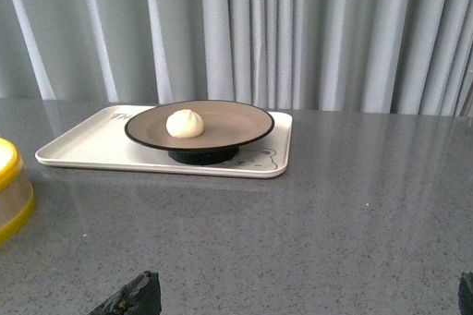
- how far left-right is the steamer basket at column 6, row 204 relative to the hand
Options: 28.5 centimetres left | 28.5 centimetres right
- 28.5 centimetres left
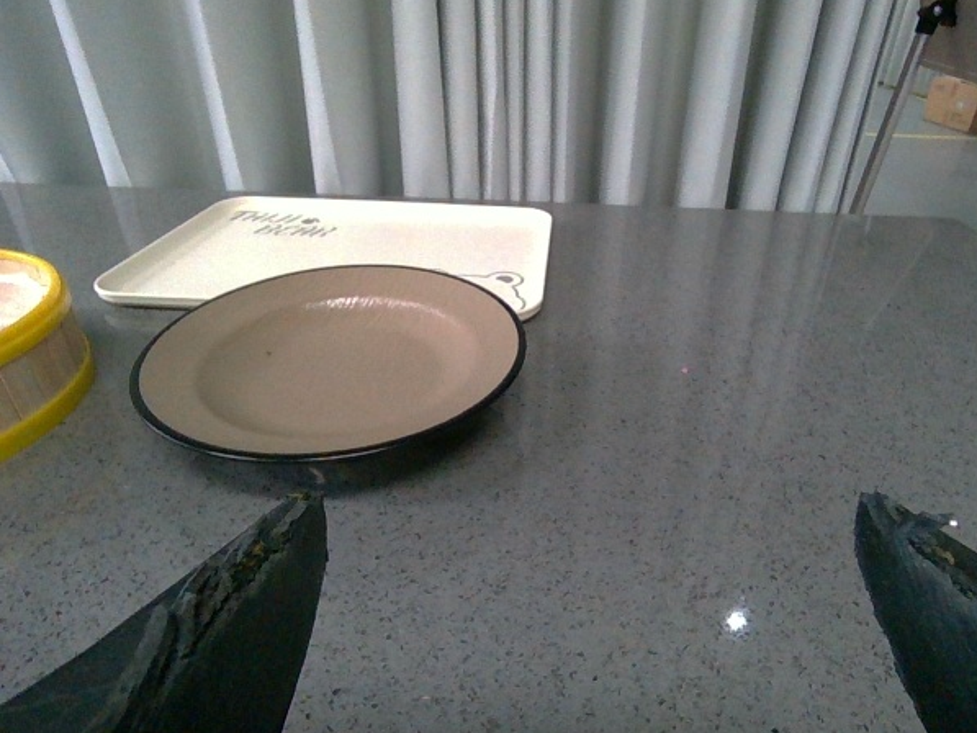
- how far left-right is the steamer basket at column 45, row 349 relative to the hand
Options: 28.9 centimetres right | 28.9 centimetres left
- 28.9 centimetres left
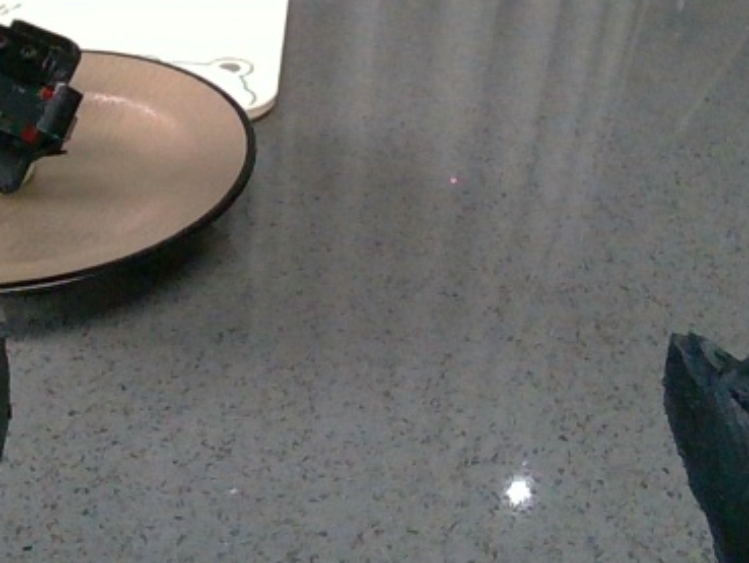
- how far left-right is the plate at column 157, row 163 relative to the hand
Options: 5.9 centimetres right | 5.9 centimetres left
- 5.9 centimetres left
